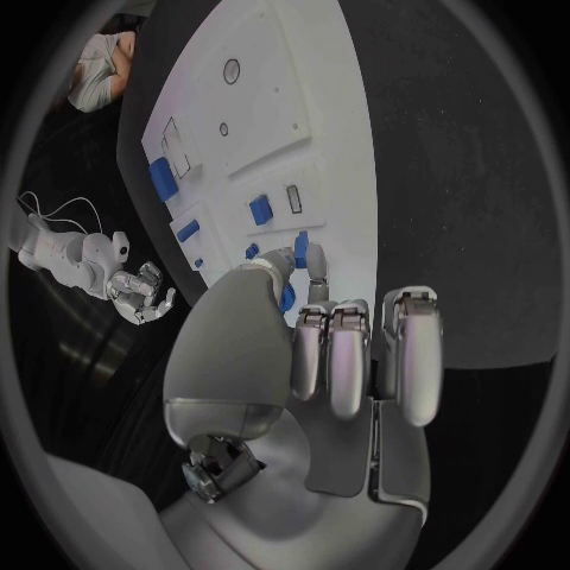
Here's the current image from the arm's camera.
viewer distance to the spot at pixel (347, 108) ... 9 centimeters
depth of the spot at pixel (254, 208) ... 15 centimeters
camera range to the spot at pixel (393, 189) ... 11 centimeters
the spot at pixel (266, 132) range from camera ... 12 centimeters
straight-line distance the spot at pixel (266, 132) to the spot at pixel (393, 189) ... 12 centimeters
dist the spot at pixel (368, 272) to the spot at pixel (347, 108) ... 13 centimeters
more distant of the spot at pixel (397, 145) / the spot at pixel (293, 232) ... the spot at pixel (293, 232)
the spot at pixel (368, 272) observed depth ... 16 centimeters
